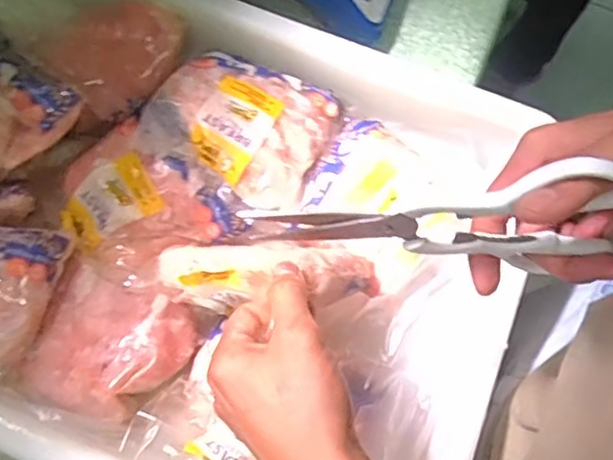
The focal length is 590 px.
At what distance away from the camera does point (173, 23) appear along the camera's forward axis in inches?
21.08

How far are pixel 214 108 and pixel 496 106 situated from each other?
242 mm

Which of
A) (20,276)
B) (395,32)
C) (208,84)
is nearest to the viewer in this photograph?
(20,276)

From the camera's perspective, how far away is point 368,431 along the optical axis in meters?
0.43

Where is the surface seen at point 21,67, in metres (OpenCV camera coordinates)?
(-0.236, -0.134, 0.491)

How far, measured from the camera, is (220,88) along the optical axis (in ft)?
1.67

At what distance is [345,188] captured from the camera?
0.50 m

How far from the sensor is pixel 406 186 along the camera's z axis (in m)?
0.51

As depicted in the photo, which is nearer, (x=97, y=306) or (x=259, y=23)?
(x=97, y=306)

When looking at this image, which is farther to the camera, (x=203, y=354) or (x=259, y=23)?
(x=259, y=23)

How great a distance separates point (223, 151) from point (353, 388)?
21.3 cm

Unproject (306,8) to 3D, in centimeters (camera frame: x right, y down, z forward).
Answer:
(0.0, -22.3, 59.9)

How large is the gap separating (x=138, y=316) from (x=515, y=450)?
1.014 feet

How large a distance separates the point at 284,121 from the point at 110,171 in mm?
154

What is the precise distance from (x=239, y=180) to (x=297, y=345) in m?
0.20

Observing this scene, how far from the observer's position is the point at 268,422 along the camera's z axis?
0.31 meters

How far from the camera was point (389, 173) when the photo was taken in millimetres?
512

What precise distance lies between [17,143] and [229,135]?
0.17m

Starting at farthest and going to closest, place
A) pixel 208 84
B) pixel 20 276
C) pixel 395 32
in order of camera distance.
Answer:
pixel 395 32, pixel 208 84, pixel 20 276

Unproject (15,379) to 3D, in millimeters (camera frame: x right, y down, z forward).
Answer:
(-226, 116, 461)

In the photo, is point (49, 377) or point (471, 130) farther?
point (471, 130)

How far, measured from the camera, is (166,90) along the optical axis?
50.2cm

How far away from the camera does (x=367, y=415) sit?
0.44 meters
